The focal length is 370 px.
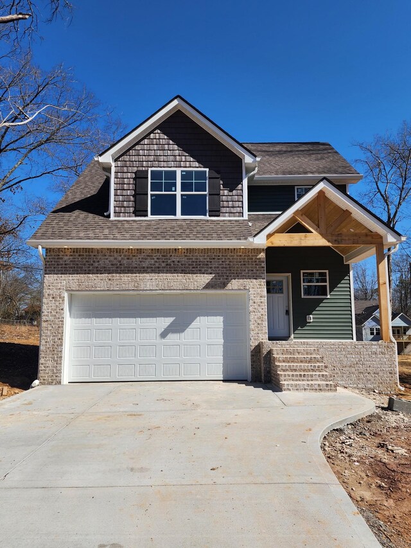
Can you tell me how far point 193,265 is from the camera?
978cm

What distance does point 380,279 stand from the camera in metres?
9.58

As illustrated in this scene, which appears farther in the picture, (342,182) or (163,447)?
(342,182)

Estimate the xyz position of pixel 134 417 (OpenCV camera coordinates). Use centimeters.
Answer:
(-120, 243, 635)

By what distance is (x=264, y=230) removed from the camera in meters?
9.25

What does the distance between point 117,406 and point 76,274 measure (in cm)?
396

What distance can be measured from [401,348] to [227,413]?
75.8 feet

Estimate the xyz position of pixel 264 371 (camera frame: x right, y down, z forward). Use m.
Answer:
(1.47, 2.42, 9.34)

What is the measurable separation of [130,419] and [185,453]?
6.04 feet

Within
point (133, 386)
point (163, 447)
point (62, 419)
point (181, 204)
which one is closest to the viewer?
point (163, 447)

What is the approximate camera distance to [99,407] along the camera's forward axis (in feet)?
23.1

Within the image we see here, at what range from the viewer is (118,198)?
10.8m

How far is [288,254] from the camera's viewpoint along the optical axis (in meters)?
12.4

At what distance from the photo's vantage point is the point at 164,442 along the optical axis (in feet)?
16.6

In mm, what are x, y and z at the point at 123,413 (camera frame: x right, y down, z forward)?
(-1443, 2455, 6602)

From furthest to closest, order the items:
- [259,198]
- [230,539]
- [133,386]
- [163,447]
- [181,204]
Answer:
[259,198] → [181,204] → [133,386] → [163,447] → [230,539]

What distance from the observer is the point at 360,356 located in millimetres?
9367

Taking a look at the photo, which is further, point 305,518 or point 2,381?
point 2,381

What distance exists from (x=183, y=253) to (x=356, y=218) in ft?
14.9

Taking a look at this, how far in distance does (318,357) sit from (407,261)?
3744 centimetres

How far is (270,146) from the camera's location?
51.6 feet

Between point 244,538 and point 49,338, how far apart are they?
25.2 feet
